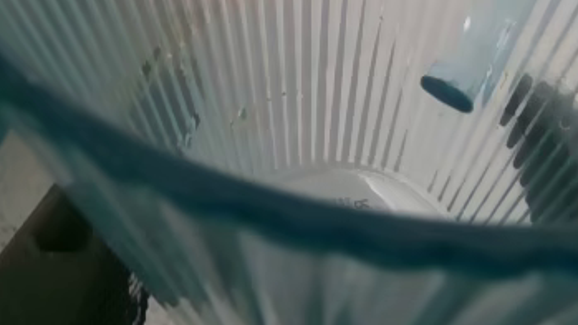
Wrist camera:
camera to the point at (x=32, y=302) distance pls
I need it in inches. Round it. 3 inches
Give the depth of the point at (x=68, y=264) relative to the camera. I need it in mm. 78 millimeters
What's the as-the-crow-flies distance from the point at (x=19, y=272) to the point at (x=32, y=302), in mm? 6 millimeters
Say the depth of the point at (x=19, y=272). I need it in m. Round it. 0.08 meters
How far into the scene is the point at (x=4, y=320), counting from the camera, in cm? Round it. 7 centimeters
